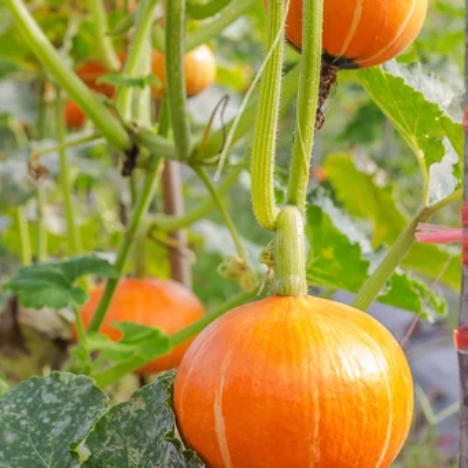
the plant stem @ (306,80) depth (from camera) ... 101.7 cm
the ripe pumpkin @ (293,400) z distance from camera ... 95.8 cm
